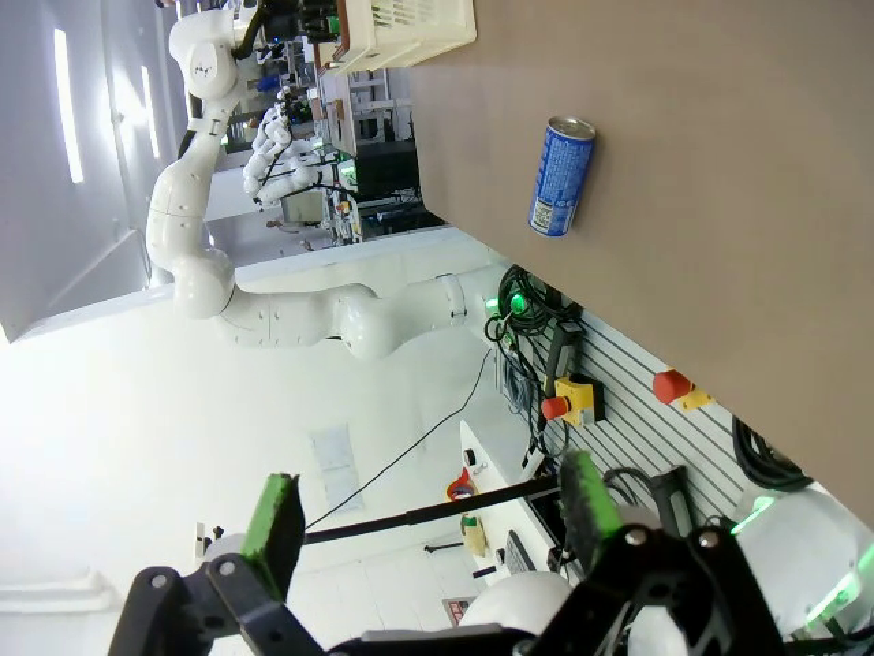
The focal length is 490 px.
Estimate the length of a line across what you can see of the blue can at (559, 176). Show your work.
Actual span ≈ 5.0 cm
Opposite edges: (538, 171), (584, 182)
Span in the image = sqrt((584 - 538)^2 + (182 - 171)^2) = 47 px
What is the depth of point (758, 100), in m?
0.271
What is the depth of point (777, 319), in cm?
31.0
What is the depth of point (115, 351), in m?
1.740
